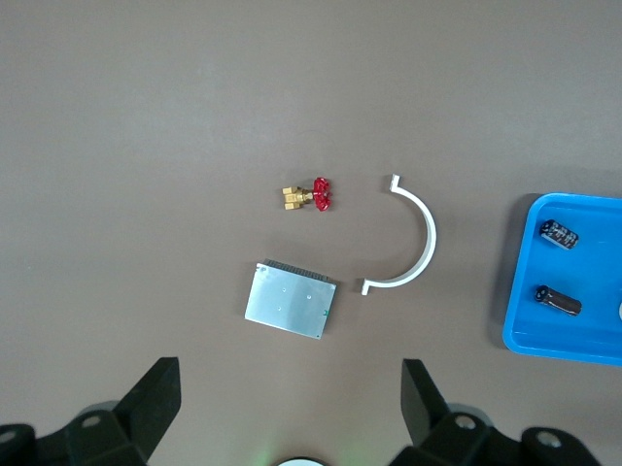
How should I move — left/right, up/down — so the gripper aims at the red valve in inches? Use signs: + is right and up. [0.9, 3.6]
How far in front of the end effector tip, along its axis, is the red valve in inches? 16.2
